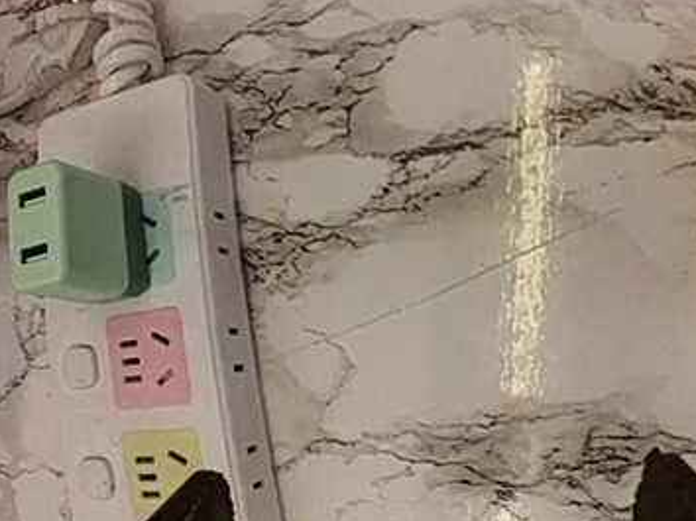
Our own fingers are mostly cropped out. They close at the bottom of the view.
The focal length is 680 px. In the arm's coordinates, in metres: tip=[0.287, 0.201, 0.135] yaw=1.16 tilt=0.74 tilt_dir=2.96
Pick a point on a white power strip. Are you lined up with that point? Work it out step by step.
White power strip: at (158, 136)
Where the gripper would land, going straight down: (503, 413)
Gap right in the image: about -0.118 m
Gap up in the image: about 0.096 m
Image right, in the arm's axes = (cos(yaw), sin(yaw)) = (cos(1.16), sin(1.16)) = (0.399, 0.917)
Image up, in the arm's axes = (-sin(yaw), cos(yaw)) = (-0.917, 0.399)
Move = gap right * image right + gap up * image up = -0.118 * (0.399, 0.917) + 0.096 * (-0.917, 0.399) = (-0.135, -0.070) m
Target = tip + move = (0.287, 0.201) + (-0.135, -0.070) = (0.152, 0.131) m
Distance to move = sqrt((-0.135)^2 + (-0.070)^2) = 0.152 m
Lined up (within 0.02 m)? 0.152 >= 0.02, so no
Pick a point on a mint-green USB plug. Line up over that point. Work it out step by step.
Mint-green USB plug: at (75, 221)
Where the gripper would land, going straight down: (503, 413)
Gap right in the image: about -0.121 m
Gap up in the image: about 0.058 m
Image right, in the arm's axes = (cos(yaw), sin(yaw)) = (cos(1.16), sin(1.16)) = (0.399, 0.917)
Image up, in the arm's axes = (-sin(yaw), cos(yaw)) = (-0.917, 0.399)
Move = gap right * image right + gap up * image up = -0.121 * (0.399, 0.917) + 0.058 * (-0.917, 0.399) = (-0.101, -0.088) m
Target = tip + move = (0.287, 0.201) + (-0.101, -0.088) = (0.186, 0.113) m
Distance to move = sqrt((-0.101)^2 + (-0.088)^2) = 0.134 m
Already lined up (within 0.02 m)? 0.134 >= 0.02, so no
